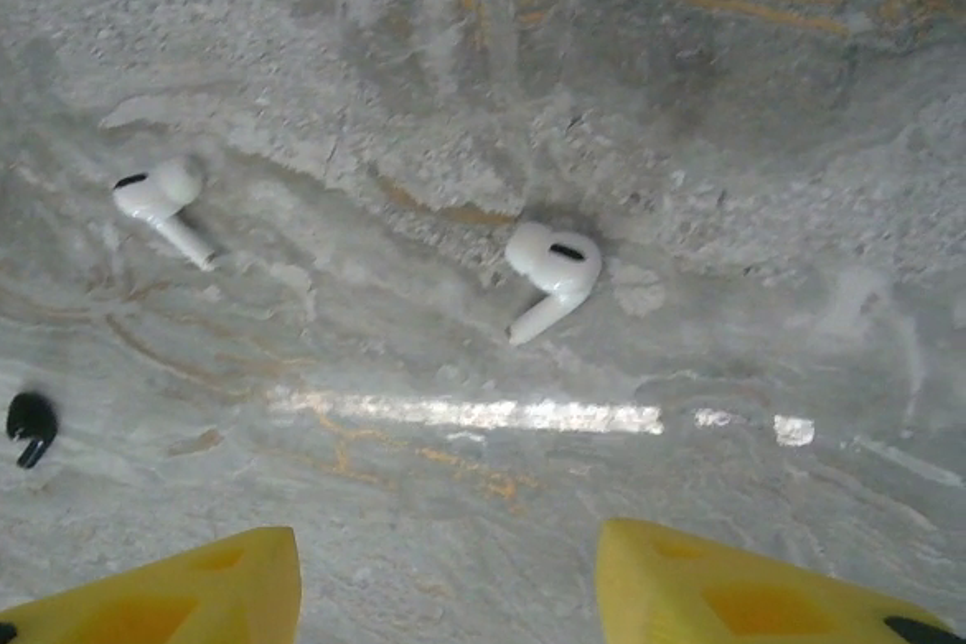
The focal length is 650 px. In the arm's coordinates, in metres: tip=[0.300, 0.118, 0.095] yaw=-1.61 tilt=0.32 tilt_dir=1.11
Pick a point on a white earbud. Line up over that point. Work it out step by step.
White earbud: pixel (154, 195)
Where the gripper would land: (534, 351)
Gap right in the image ~ -0.099 m
Gap up in the image ~ 0.042 m
Image right, in the arm's axes = (cos(yaw), sin(yaw)) = (cos(-1.61), sin(-1.61)) = (-0.039, -0.999)
Image up, in the arm's axes = (-sin(yaw), cos(yaw)) = (0.999, -0.039)
Move = gap right * image right + gap up * image up = -0.099 * (-0.039, -0.999) + 0.042 * (0.999, -0.039) = (0.046, 0.097) m
New position = tip + move = (0.300, 0.118) + (0.046, 0.097) = (0.346, 0.215) m
Distance to move = sqrt(0.046**2 + 0.097**2) = 0.107 m
Lined up already (within 0.02 m)? 0.107 >= 0.02, so no
